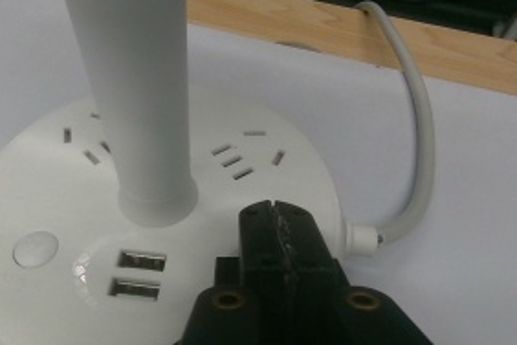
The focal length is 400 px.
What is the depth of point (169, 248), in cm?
11.5
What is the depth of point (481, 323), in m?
0.139
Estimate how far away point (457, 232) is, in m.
0.161
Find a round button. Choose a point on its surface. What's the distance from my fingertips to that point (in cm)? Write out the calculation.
Where the fingertips would meet: pixel (263, 241), depth ≈ 11.2 cm
Round button: pixel (35, 248), depth ≈ 11.3 cm
Forward = object depth − fingertip depth = 11.3 − 11.2 = 0.1 cm
Right of the fingertips ≈ -6.5 cm
Down from the fingertips ≈ 0.2 cm
Total distance = √(forward² + right² + down²) = √(0.1² + (-6.5)² + 0.2²) = 6.5 cm
